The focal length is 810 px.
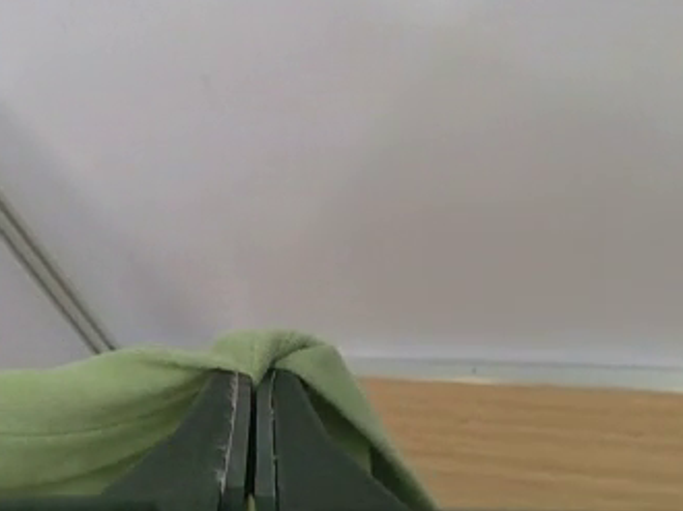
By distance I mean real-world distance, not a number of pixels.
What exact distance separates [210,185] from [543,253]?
0.345m

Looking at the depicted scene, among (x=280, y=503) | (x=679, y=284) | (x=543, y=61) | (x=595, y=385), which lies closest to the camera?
(x=280, y=503)

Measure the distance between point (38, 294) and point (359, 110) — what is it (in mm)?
587

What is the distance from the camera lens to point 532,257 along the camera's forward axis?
779 millimetres

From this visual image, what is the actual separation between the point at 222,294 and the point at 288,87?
0.338m

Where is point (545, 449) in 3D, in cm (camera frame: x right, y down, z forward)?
(19.3, 18.6, 78.7)

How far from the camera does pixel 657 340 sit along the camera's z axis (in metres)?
0.799

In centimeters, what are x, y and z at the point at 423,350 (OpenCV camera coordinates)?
(9.1, 10.9, 93.3)

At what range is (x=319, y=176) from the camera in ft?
2.609

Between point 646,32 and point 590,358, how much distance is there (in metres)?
0.368

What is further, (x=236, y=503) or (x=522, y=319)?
(x=522, y=319)

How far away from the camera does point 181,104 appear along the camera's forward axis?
78.8cm

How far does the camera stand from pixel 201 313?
103.3 centimetres

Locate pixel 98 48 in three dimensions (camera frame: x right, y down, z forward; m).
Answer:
(-0.236, -0.201, 0.772)

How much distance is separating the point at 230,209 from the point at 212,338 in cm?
25.5

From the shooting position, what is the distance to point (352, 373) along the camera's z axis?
3.133 feet

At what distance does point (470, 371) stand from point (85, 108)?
0.500 metres

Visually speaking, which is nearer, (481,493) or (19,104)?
(481,493)

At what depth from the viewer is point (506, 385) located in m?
0.864

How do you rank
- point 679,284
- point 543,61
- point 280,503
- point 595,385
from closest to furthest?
point 280,503 → point 543,61 → point 679,284 → point 595,385

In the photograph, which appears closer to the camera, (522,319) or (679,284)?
(679,284)

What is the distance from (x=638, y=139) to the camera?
655 millimetres

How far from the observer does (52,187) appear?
3.121 ft
